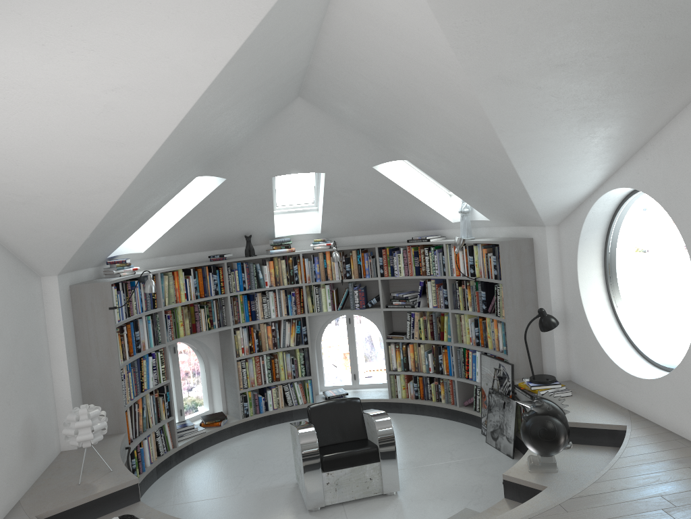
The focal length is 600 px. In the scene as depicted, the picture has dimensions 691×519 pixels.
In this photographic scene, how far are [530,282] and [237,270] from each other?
3.31 metres

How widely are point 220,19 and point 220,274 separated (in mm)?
4714

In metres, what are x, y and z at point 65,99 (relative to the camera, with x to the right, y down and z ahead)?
(-1.35, -0.68, 2.88)

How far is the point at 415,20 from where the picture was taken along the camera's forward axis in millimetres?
2840

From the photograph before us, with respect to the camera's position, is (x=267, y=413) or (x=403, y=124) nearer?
(x=403, y=124)

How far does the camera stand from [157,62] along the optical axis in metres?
2.73

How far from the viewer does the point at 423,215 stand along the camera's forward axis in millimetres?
6888

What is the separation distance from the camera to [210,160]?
5178 mm

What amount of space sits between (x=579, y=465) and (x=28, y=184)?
411 cm

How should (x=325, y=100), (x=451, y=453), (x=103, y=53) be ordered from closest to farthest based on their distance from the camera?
(x=103, y=53) → (x=325, y=100) → (x=451, y=453)

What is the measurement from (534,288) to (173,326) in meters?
3.80

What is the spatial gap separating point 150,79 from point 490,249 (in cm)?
422

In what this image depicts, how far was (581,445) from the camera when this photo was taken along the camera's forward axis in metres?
4.61

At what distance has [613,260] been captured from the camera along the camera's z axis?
19.3 metres

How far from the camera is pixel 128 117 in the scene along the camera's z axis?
3.09m

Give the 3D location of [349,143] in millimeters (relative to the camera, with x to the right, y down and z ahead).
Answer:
(37, -969, 5925)

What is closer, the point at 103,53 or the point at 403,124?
the point at 103,53

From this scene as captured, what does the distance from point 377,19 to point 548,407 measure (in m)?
2.86

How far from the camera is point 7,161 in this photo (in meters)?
3.31

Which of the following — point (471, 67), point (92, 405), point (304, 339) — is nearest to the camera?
point (471, 67)

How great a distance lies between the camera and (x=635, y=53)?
3199 mm

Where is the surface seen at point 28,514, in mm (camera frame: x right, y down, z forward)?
(-2076, 1783, 3911)

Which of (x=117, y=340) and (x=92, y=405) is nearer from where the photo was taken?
(x=92, y=405)
